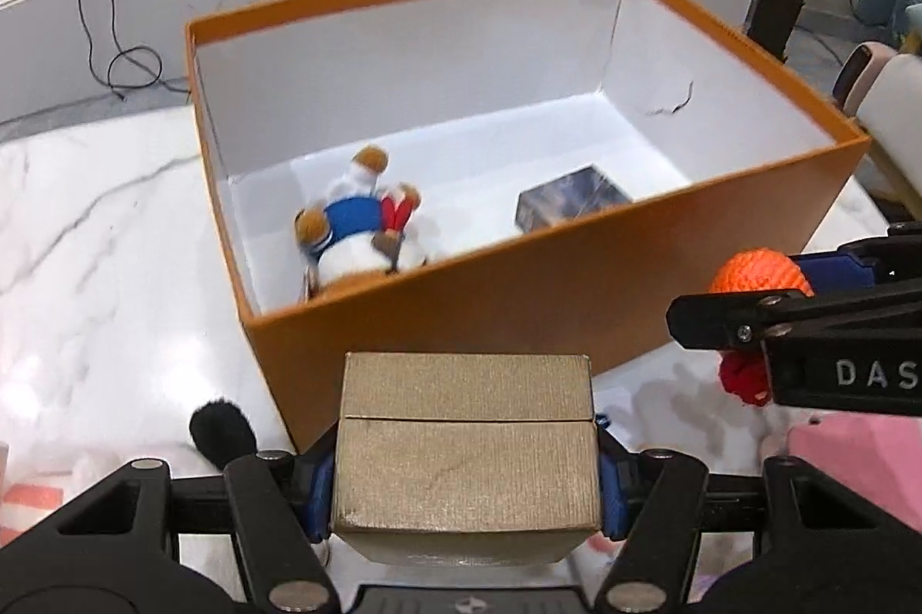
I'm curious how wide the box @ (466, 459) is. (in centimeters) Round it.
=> Probably around 5 centimeters.
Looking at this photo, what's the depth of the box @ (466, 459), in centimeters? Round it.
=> It's roughly 11 centimeters from the lens.
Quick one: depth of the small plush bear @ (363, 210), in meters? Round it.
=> About 0.22 meters from the camera.
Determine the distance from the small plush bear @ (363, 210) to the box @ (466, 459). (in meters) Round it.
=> The distance is about 0.14 meters.
